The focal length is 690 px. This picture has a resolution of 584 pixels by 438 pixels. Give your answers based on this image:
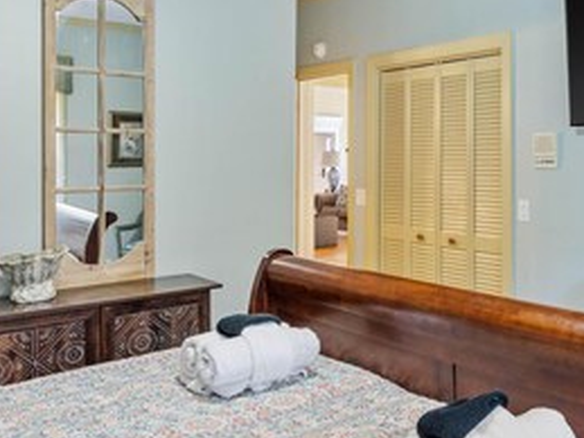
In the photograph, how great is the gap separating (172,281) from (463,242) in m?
1.65

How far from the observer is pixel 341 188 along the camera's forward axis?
12.6 m

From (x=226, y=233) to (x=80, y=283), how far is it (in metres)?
0.72

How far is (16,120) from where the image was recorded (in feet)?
10.7

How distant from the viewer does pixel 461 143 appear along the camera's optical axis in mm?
4024

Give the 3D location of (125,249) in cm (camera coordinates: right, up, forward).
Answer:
(-73, -12, 352)

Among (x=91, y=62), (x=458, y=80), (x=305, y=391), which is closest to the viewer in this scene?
(x=305, y=391)

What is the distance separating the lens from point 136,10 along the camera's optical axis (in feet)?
11.3

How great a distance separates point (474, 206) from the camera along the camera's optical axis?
3.95 m

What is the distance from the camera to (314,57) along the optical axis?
5273mm

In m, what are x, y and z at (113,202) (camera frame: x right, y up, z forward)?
(-0.78, 0.10, 3.49)

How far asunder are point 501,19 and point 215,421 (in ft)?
9.02

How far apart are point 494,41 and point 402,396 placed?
242 centimetres

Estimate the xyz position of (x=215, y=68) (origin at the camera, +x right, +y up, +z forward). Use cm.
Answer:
(-37, 78, 369)

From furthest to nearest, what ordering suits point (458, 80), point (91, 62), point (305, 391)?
point (458, 80) > point (91, 62) > point (305, 391)

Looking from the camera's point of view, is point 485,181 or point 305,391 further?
point 485,181

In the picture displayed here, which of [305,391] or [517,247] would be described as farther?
[517,247]

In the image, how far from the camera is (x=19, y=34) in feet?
10.6

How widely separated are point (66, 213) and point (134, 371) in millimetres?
1289

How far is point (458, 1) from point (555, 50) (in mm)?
820

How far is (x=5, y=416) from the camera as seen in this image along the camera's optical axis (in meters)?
1.99

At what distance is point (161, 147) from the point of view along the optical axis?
3.57 metres
